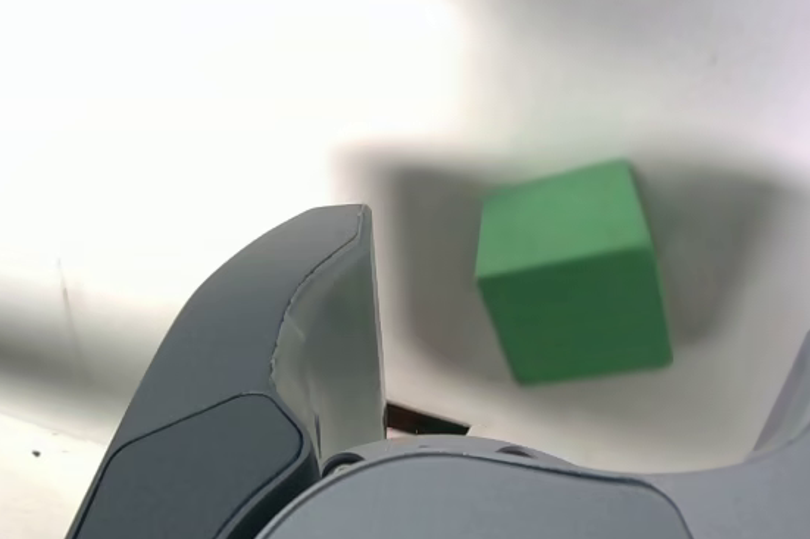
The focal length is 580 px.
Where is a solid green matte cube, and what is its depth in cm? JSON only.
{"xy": [566, 259], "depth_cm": 13.0}
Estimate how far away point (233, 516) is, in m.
0.062
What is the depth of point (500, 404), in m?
0.224
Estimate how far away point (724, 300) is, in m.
0.174
